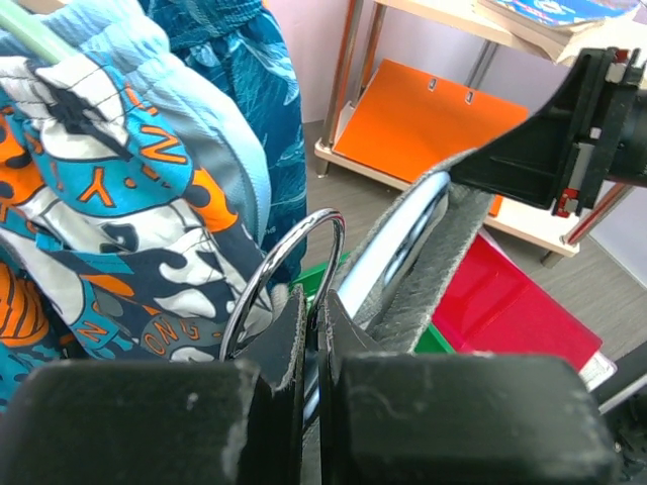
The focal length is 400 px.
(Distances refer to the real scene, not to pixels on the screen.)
Kindly provide the distance between the point at (143, 335) and the point at (28, 126). Round it. Use a full sentence. A straight line from the point at (143, 335) to the point at (28, 126) would be 7 inches long.
Who is nearer to the camera, the point at (111, 219) or the point at (496, 222)? Use a full sentence. Comparing the point at (111, 219) and the point at (496, 222), the smaller distance from the camera belongs to the point at (111, 219).
Which is nearer to the camera, would you say: the point at (61, 256) or the point at (570, 191)? Use a full sentence. Between the point at (61, 256) and the point at (570, 191), the one more in the foreground is the point at (61, 256).
Camera-to-point at (500, 84) range? Round it. Use a full sentence. Looking through the camera, the point at (500, 84) is about 38 inches away.
Less than 20 inches between the lens and the point at (143, 335)? (yes/no) Yes.
